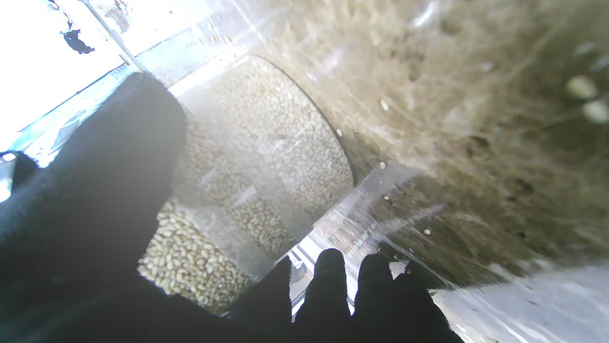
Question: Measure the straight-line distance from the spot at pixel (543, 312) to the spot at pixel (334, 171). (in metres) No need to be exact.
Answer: 0.07 meters

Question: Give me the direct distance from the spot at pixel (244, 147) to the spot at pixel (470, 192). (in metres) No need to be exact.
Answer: 0.06 meters

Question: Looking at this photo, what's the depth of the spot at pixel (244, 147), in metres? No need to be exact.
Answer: 0.08 meters

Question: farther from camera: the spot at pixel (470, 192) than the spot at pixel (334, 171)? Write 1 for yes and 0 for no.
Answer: 0

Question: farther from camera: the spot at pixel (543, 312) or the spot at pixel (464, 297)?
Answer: The spot at pixel (464, 297)

